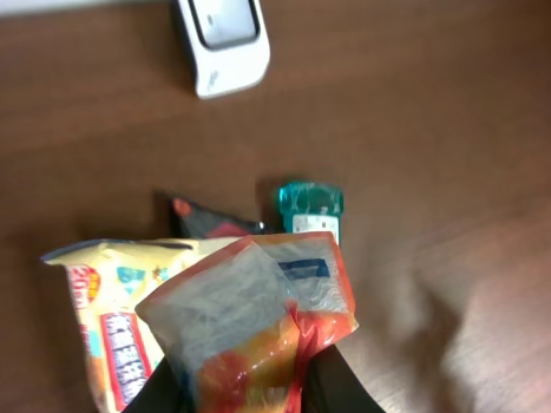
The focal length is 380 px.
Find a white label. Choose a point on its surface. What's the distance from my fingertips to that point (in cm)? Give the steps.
Where the fingertips would meet: pixel (252, 342), depth ≈ 9.5 cm
White label: pixel (303, 220), depth ≈ 43.6 cm
Ahead = object depth − fingertip depth = 43.6 − 9.5 = 34.1 cm
Right of the fingertips ≈ 5.5 cm
Down from the fingertips ≈ -1.9 cm
Straight-line distance = √(ahead² + right² + down²) = √(34.1² + 5.5² + (-1.9)²) = 34.6 cm
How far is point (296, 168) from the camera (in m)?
0.486
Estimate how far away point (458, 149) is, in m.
0.573
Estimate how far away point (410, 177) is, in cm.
53.7
